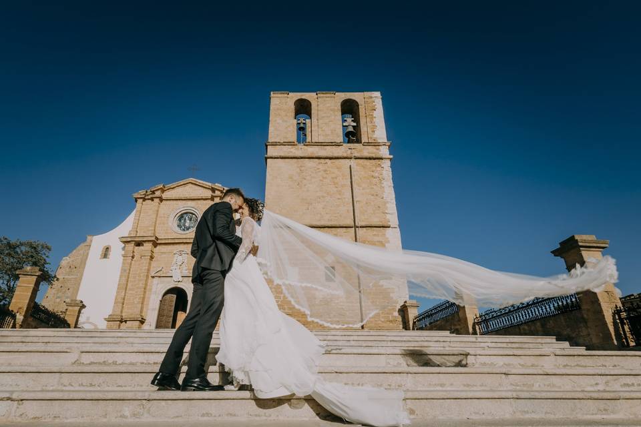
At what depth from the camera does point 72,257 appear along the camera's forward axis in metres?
25.4

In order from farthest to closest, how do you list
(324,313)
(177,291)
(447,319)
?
(177,291) > (447,319) > (324,313)

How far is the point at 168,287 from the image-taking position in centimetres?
1838

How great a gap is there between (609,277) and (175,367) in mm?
4577

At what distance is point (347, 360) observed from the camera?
3.89 m

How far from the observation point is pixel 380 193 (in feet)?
47.8

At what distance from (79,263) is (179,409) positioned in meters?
28.7

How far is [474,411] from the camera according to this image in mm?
2754

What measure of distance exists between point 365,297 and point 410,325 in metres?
8.41

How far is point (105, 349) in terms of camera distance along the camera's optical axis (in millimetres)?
3883

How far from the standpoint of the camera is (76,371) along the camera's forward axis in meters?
3.09

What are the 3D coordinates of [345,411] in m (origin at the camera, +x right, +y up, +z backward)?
(0.19, -1.55, -2.45)

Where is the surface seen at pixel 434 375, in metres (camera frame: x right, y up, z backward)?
(1.18, -1.69, -3.27)

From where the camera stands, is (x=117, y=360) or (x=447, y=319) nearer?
(x=117, y=360)

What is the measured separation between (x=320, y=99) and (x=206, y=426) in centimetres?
1633

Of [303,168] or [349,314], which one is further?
[303,168]

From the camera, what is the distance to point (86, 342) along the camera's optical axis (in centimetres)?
515

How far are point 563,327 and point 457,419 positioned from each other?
19.1 feet

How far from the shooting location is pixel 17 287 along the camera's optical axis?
34.0 ft

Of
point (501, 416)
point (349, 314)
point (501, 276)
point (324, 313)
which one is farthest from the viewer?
point (349, 314)

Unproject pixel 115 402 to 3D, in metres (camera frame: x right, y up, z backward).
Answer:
(-1.67, -1.54, -2.55)

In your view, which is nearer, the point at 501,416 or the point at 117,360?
the point at 501,416

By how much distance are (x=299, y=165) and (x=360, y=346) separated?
11.3m
